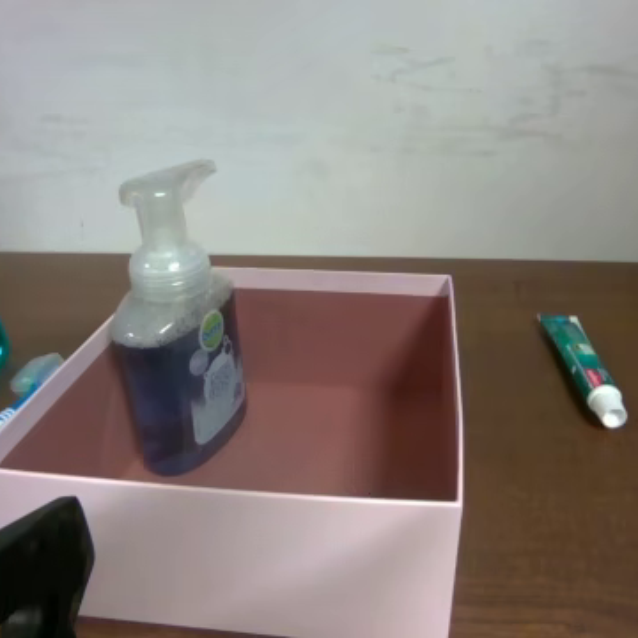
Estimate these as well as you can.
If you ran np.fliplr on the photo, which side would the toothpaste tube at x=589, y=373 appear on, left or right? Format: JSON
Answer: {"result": "left"}
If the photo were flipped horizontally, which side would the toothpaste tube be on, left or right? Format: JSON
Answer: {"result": "left"}
